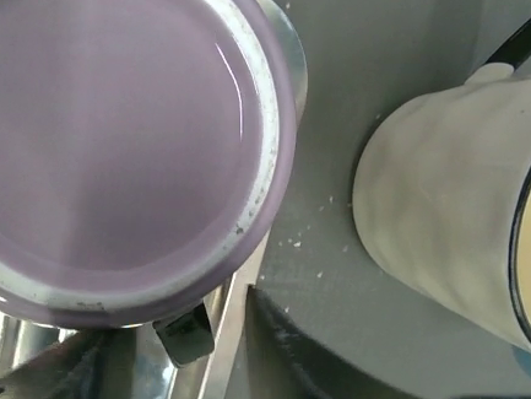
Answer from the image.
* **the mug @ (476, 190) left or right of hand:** right
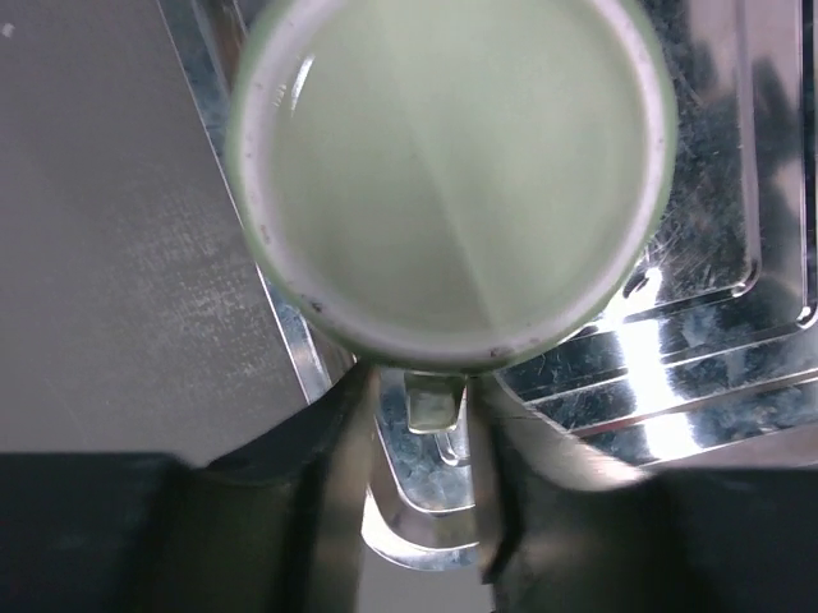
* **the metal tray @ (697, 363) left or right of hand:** right
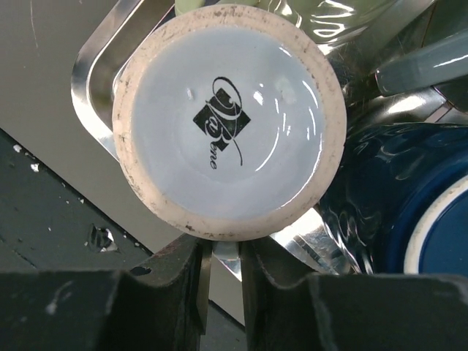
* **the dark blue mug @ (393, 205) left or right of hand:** right
